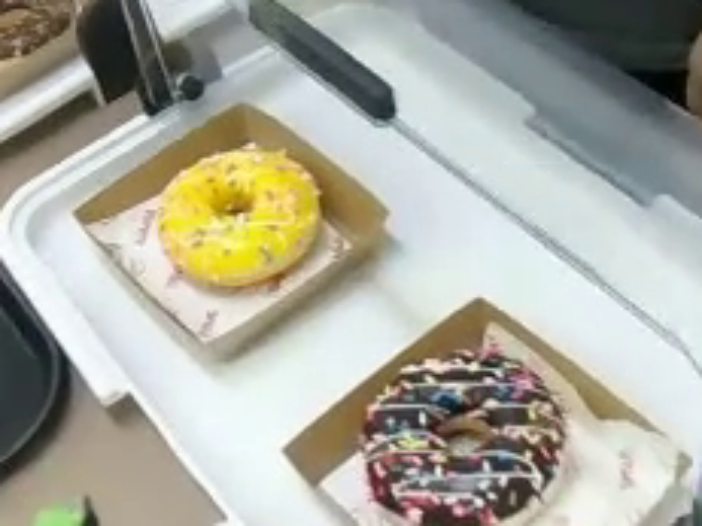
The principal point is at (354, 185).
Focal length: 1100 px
What are the coordinates, in cm, of the yellow donut in a camera-centered frame with axes x right, y down, z forward?
(-6.4, 1.4, 62.4)
